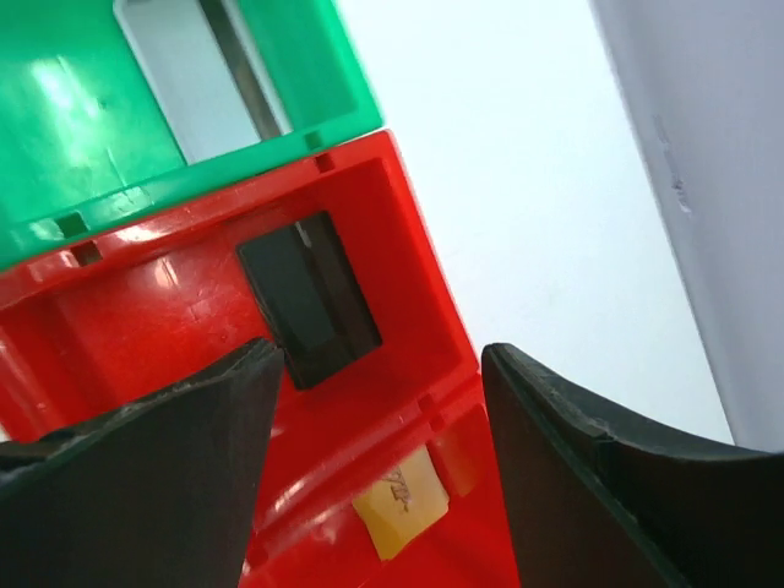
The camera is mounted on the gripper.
1. Report the 3D vector pointing from the gripper's fingertips to the pale label. Axes: x right, y down, z forward. Units: centimetres.
[0.8, 10.8, 14.0]
